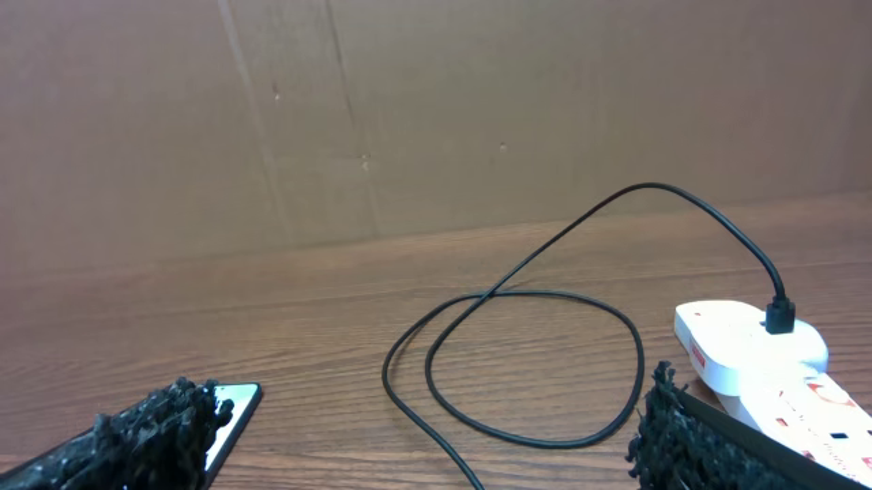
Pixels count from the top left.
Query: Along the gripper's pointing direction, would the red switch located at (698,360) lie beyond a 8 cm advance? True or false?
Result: true
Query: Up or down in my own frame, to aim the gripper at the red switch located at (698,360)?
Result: down
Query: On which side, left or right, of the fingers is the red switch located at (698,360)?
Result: right
